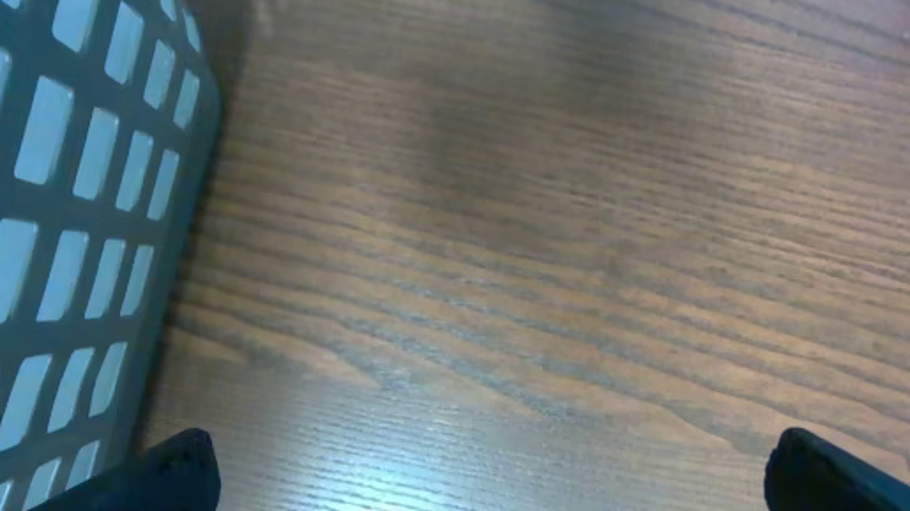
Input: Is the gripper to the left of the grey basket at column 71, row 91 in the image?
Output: Nope
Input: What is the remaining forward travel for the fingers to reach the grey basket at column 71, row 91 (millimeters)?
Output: About 82mm
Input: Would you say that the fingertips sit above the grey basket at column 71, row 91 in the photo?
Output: Nope
